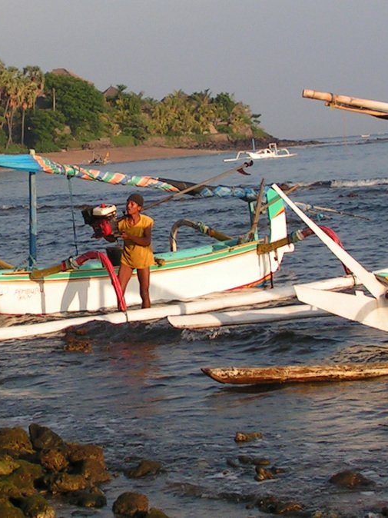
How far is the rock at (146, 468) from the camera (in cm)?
802.3
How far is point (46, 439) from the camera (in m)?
8.172
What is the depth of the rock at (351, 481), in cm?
753.9
